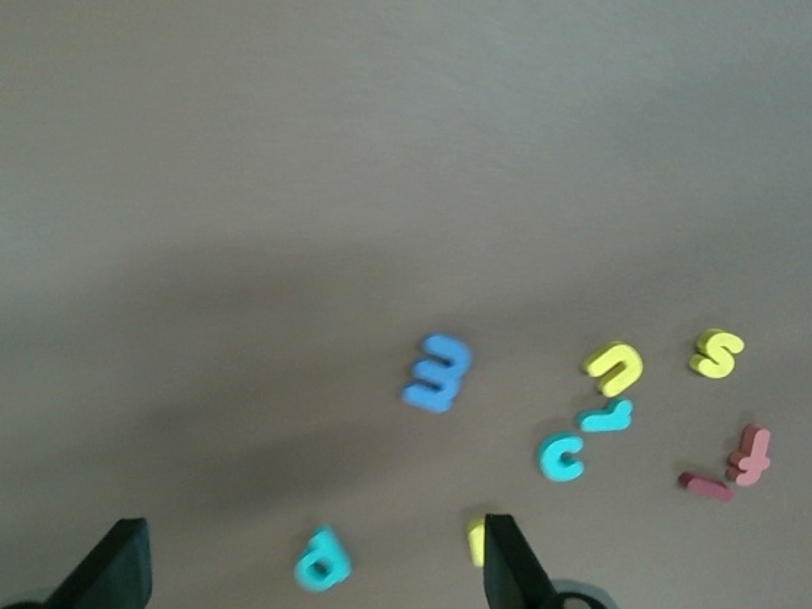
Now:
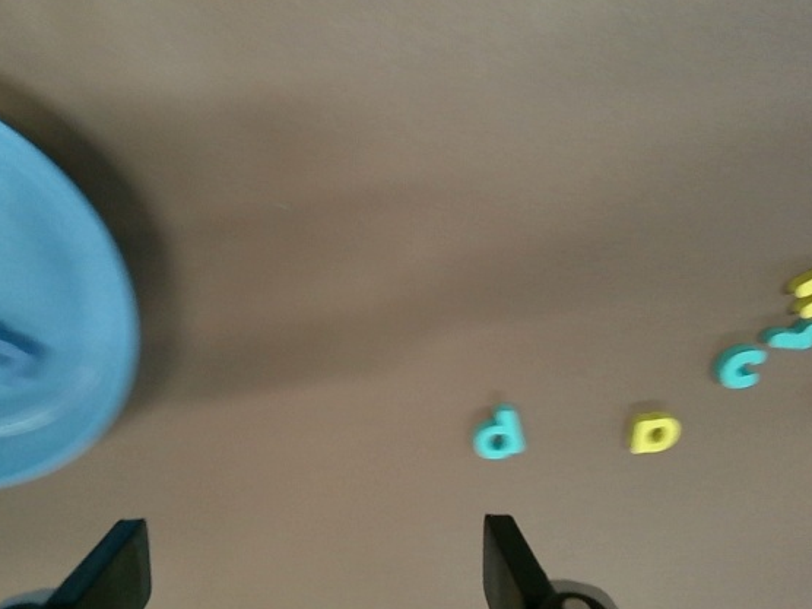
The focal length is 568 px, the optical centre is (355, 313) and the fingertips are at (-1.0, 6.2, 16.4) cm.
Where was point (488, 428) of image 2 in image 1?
[307, 555]
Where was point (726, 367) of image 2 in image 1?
[546, 459]
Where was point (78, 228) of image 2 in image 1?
out of view
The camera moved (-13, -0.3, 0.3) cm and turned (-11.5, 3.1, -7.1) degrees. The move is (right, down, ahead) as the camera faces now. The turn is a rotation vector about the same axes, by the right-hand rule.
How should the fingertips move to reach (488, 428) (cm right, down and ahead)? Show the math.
In image 1: (307, 555)
Lens distortion: small
With the camera's turn undone = (307, 555) rotated by (11.5, -3.1, 7.1) degrees = (258, 422)
Disparity in x = 258 - 488 = -230 px
Pixels from centre = 258 - 355 = -97 px
Depth = (focal length * move right - pixels from centre * move ahead) / disparity = (568 * (-13) - (-97) * 0.3) / (-230) = (-7384 - (-29.1)) / (-230) = -7354.9 / (-230) = 32.0 cm
Right of the camera = (x - centre x) * depth / focal length = (488 - 355) * 32.0 / 568 = 7.5 cm
Down from the camera = (y - centre y) * depth / focal length = (428 - 313) * 32.0 / 568 = 6.5 cm
From the fingertips = (right, down, depth) - fingertips = (7.5, 6.5, 32.0) - (-1.0, 6.2, 16.4) = (8.5, 0.3, 15.6) cm
Would closing now pinch that exact spot? no
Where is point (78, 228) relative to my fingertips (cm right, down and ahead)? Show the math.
In image 1: out of view, so can't triangulate
Estimated depth ≈ 24.0 cm
Right of the camera = (x - centre x) * depth / focal length = (78 - 355) * 24.0 / 568 = -11.7 cm
Down from the camera = (y - centre y) * depth / focal length = (228 - 313) * 24.0 / 568 = -3.6 cm
From the fingertips = (right, down, depth) - fingertips = (-11.7, -3.6, 24.0) - (-1.0, 6.2, 16.4) = (-10.7, -9.8, 7.6) cm
Would closing now pinch that exact spot? no
